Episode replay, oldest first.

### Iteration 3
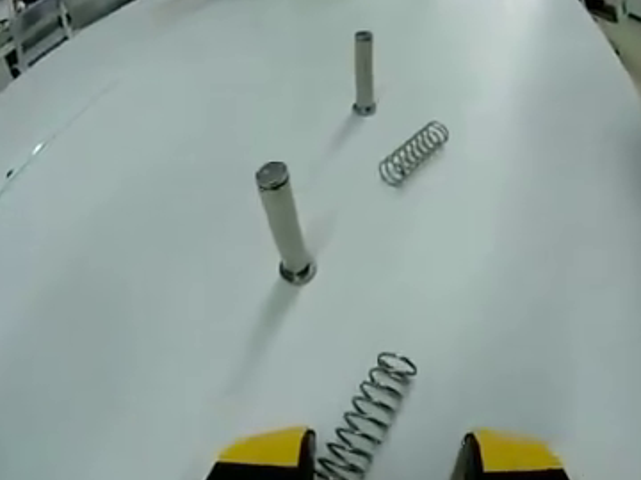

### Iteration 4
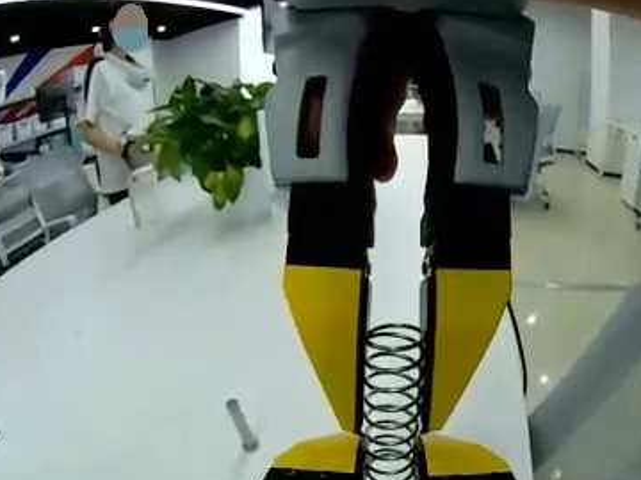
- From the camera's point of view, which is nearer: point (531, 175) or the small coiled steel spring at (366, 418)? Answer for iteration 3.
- The small coiled steel spring at (366, 418).
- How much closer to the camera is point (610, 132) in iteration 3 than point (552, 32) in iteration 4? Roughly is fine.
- 375 centimeters.
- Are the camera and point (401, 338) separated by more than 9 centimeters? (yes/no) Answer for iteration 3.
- Yes.
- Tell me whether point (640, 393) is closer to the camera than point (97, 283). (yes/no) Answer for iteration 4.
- Yes.
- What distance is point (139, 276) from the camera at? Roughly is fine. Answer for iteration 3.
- 18 centimeters.
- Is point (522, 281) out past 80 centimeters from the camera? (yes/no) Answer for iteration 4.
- Yes.
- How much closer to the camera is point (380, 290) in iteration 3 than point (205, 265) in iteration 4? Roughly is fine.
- 50 centimeters.
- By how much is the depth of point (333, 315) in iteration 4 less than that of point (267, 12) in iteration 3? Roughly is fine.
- 37 centimeters.
